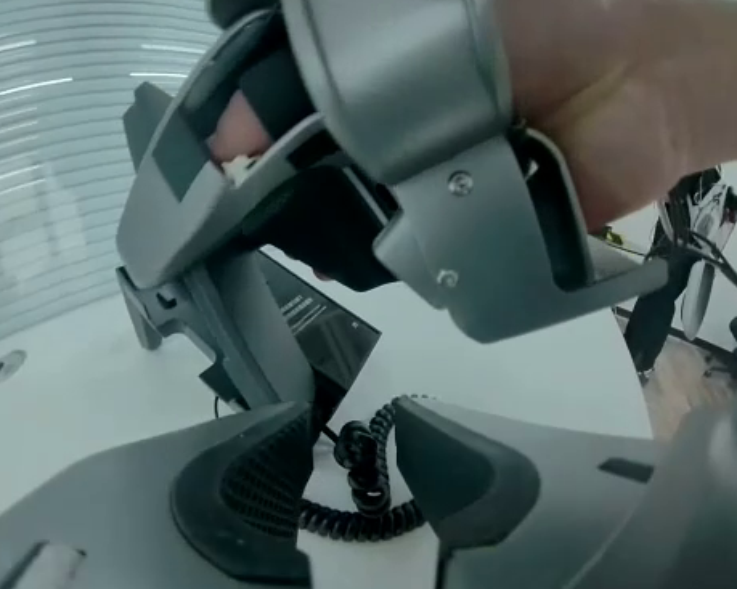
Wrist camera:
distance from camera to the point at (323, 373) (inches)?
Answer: about 6.1 in
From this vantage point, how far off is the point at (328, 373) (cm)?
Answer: about 15.7 cm
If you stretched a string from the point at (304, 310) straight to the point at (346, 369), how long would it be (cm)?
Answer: about 5.8 cm
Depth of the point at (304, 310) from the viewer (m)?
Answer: about 0.188 m
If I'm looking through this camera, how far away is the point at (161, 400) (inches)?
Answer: about 7.1 in
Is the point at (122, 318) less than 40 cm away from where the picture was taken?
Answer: yes
